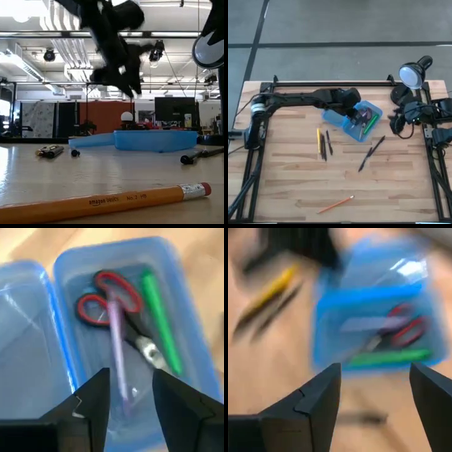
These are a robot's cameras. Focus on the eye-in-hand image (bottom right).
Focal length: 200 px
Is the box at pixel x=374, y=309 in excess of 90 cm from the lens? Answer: no
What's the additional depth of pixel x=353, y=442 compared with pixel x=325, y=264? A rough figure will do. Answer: 6 cm
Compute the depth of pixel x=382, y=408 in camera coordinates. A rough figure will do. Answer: 32 cm
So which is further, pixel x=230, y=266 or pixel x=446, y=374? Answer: pixel x=230, y=266
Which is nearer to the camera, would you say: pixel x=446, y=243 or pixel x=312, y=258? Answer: pixel x=312, y=258
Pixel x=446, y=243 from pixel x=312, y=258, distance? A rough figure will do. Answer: 32 cm
